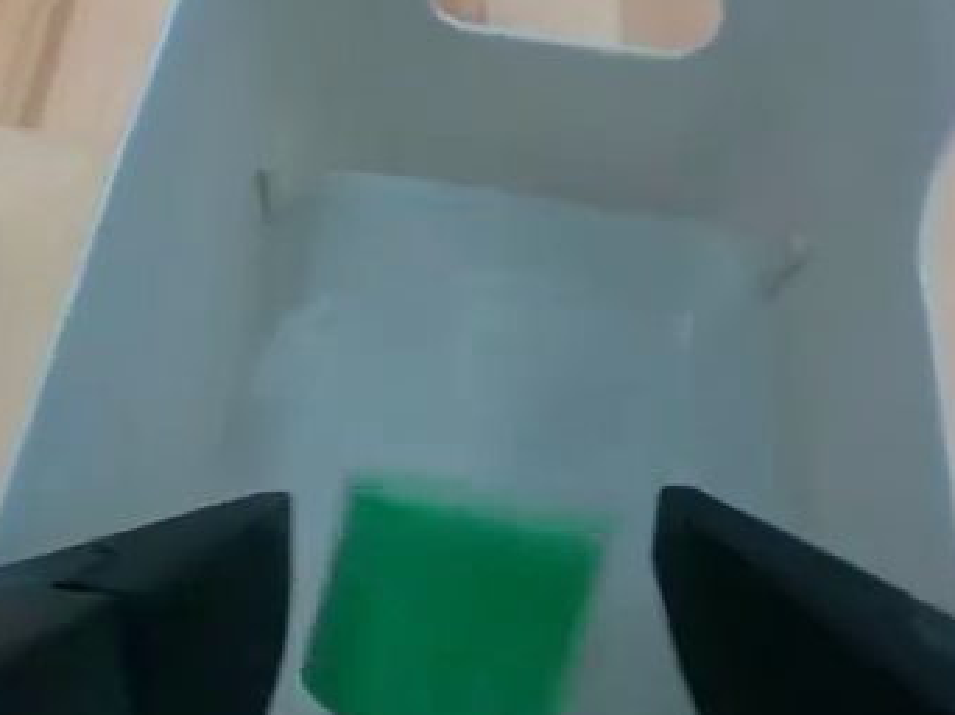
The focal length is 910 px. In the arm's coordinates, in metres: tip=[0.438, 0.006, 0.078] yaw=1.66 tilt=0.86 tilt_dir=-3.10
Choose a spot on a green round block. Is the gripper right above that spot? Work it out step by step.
Green round block: at (459, 579)
Spot straight below the gripper: (475, 532)
Offset right in the image ≈ -0.003 m
Offset up in the image ≈ -0.008 m
Image right, in the arm's axes = (cos(yaw), sin(yaw)) = (cos(1.66), sin(1.66)) = (-0.089, 0.996)
Image up, in the arm's axes = (-sin(yaw), cos(yaw)) = (-0.996, -0.089)
Move = offset right × image right + offset up × image up = -0.003 × (-0.089, 0.996) + (-0.008) × (-0.996, -0.089) = (0.008, -0.002) m
Goal = tip + move = (0.438, 0.006) + (0.008, -0.002) = (0.446, 0.004) m
Distance to move = √(0.008² + (-0.002)²) = 0.008 m
Lined up (within 0.02 m)? 0.008 < 0.02, so yes
